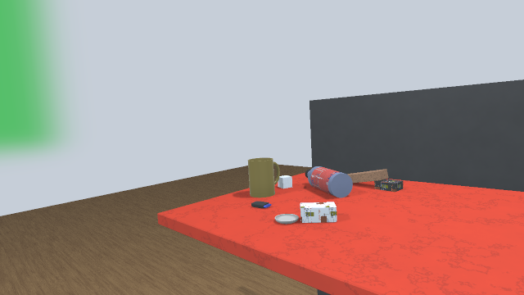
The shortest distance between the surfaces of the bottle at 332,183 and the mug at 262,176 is 87 mm.
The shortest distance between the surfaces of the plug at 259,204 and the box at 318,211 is 110 mm.
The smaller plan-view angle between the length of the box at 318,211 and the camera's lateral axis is 5 degrees.
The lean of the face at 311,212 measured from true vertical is 0 degrees.
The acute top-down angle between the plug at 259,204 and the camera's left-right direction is 36 degrees.
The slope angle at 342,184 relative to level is 90 degrees.
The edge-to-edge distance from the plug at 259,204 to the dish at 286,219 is 80 mm.
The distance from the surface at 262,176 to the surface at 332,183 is 195 mm.
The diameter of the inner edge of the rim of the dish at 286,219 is 48 mm.
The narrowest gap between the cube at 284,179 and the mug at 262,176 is 19 mm.
